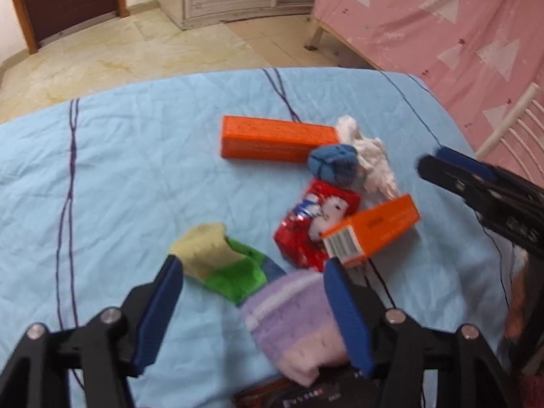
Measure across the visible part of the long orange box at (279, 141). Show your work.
Real size ≈ 3.3 cm
Opposite edges: (278, 162), (281, 120)
Apparent size = √((281 - 278)² + (162 - 120)²) = 42 px
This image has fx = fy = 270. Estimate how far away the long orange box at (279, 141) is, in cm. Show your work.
Depth = focal length · real size / apparent size = 270 · 3.3 / 42 = 21.2 cm
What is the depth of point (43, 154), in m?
0.19
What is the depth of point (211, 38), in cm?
161.4
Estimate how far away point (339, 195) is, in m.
0.17
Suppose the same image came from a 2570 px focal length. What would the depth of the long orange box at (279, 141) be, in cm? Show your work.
Depth = focal length · real size / apparent size = 2570 · 3.3 / 42 = 201.9 cm
